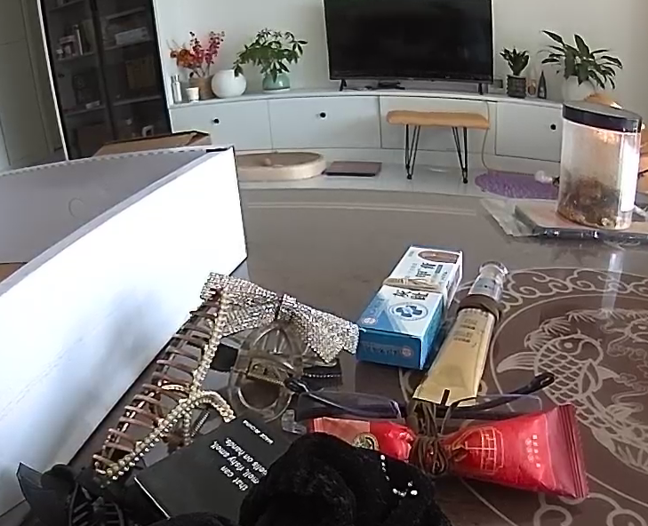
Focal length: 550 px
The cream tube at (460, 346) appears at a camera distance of 30.8 centimetres.
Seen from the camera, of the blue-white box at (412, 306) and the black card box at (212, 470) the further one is the blue-white box.
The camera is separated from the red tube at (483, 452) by 21.1 centimetres.
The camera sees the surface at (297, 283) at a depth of 42.3 centimetres.
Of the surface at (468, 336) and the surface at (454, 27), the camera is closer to the surface at (468, 336).
